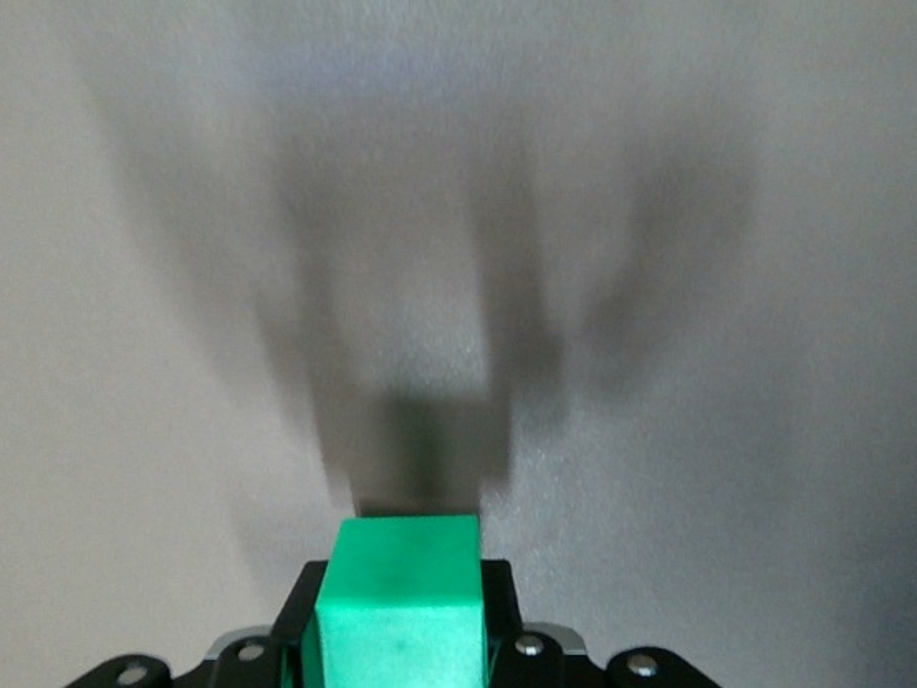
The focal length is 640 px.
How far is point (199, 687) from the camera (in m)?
0.113
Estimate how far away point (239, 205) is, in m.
0.146
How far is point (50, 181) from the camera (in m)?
0.145
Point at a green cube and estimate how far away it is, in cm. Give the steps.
Location: (406, 649)
Endpoints: (316, 630), (484, 623)
Apparent span = √((484 − 316)² + (630 − 623)²) = 168 px
Physical span ≈ 3.3 cm
Distance = focal length × physical span ÷ apparent span = 640 × 3.3 ÷ 168 = 12.6 cm
